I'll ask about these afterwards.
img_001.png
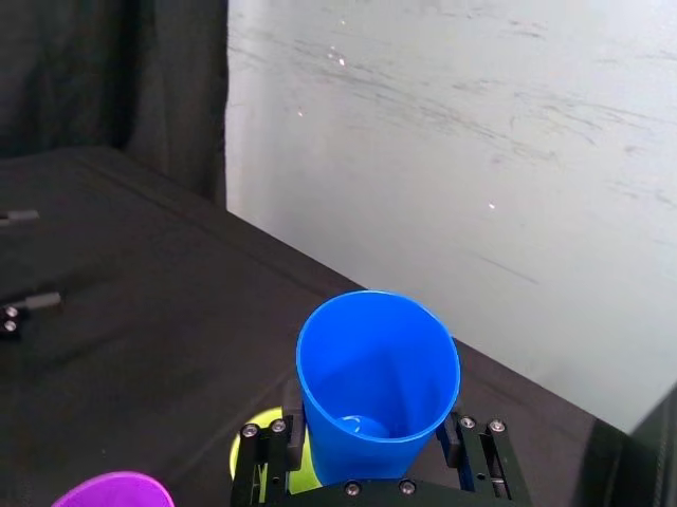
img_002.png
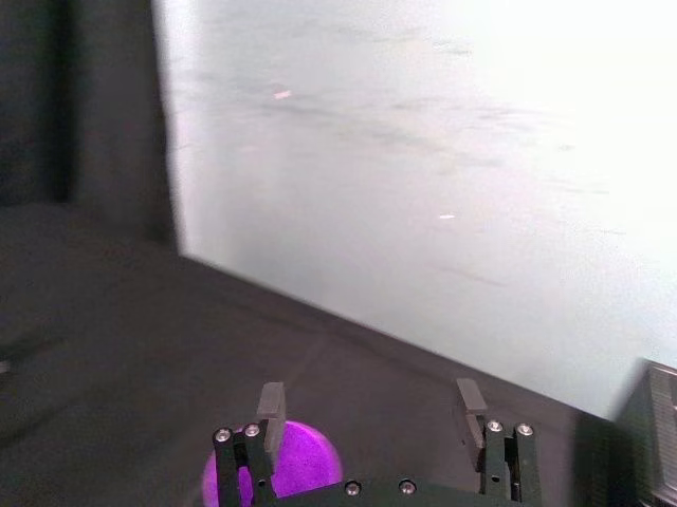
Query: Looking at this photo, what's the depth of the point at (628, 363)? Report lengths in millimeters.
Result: 604 millimeters
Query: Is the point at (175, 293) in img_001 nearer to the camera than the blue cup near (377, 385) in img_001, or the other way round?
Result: the blue cup near (377, 385) in img_001
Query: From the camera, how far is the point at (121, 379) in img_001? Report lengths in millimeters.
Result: 354 millimeters
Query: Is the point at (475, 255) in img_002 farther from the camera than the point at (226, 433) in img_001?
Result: yes
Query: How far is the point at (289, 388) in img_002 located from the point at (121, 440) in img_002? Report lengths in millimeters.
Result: 143 millimeters
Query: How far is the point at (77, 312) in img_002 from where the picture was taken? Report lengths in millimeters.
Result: 463 millimeters
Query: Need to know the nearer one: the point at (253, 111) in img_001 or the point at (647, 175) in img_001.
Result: the point at (647, 175) in img_001
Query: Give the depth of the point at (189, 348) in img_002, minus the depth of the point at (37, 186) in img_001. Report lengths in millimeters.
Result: -161 millimeters
